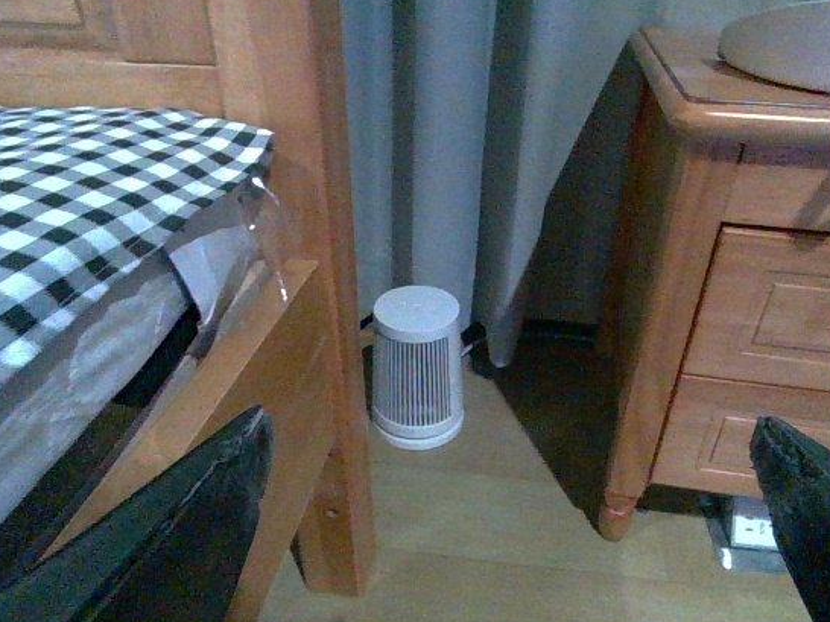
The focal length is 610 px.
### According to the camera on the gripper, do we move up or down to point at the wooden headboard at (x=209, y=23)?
Up

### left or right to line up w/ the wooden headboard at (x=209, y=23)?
Left

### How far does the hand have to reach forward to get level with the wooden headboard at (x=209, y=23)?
Around 296 millimeters

